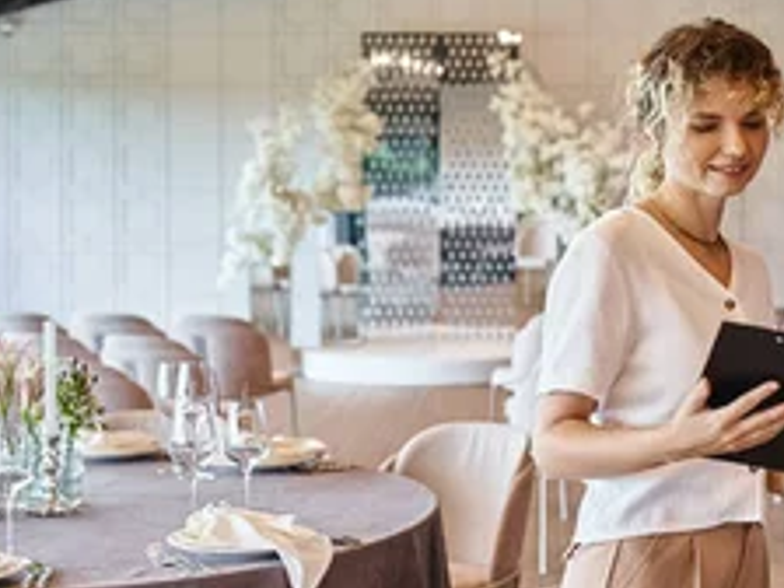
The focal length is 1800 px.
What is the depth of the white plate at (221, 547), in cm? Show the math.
Edge pixels: (165, 540), (275, 555)
Physical span ≈ 23.6 cm
Apparent span = √((275 - 165)² + (555 - 540)²) = 111 px
Distance = focal length × physical span / apparent span = 1800 × 23.6 / 111 = 382.7 cm
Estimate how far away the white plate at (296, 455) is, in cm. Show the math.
Edge pixels: (256, 459), (326, 459)
Physical span ≈ 20.0 cm
Apparent span = 326 - 256 = 70 px
Distance = focal length × physical span / apparent span = 1800 × 20.0 / 70 = 514.3 cm
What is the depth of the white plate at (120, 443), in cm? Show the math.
Edge pixels: (80, 444), (160, 447)
Physical span ≈ 24.0 cm
Apparent span = √((160 - 80)² + (447 - 444)²) = 80 px
Distance = focal length × physical span / apparent span = 1800 × 24.0 / 80 = 540.0 cm
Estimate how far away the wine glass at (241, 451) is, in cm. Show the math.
Edge pixels: (232, 398), (250, 506)
Physical span ≈ 26.8 cm
Apparent span = √((250 - 232)² + (506 - 398)²) = 109 px
Distance = focal length × physical span / apparent span = 1800 × 26.8 / 109 = 442.6 cm
